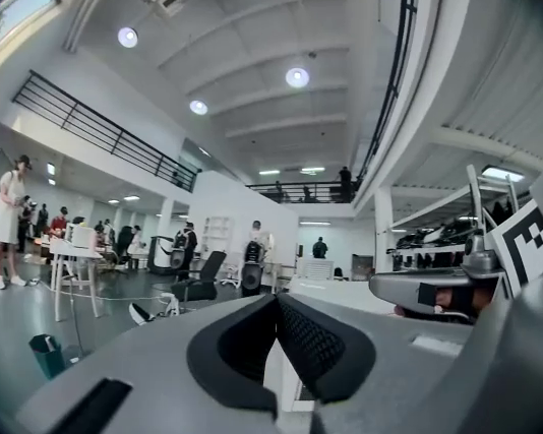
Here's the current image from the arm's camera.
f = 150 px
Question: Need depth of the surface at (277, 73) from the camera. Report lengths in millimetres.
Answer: 3441 millimetres

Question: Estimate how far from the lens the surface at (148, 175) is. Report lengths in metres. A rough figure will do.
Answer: 3.76 metres

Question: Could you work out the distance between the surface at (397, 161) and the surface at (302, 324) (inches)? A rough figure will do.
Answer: 103 inches

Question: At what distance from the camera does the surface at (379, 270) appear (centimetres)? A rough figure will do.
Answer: 237 centimetres

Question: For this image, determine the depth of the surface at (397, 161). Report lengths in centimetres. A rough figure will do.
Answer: 176 centimetres

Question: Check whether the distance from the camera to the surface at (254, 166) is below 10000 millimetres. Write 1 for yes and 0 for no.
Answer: 1

